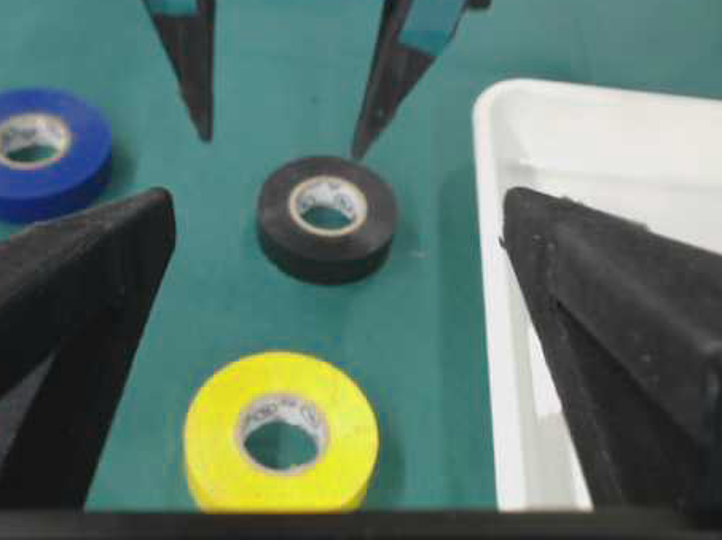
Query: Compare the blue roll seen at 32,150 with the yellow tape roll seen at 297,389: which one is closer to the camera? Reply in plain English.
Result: The yellow tape roll, by the look of it.
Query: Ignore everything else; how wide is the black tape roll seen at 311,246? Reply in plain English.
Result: Somewhere near 6.2 centimeters.
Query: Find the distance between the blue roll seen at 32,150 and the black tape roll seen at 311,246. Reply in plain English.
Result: My estimate is 15.0 centimeters.
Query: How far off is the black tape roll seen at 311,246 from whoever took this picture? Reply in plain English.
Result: I'd estimate 45.4 centimeters.
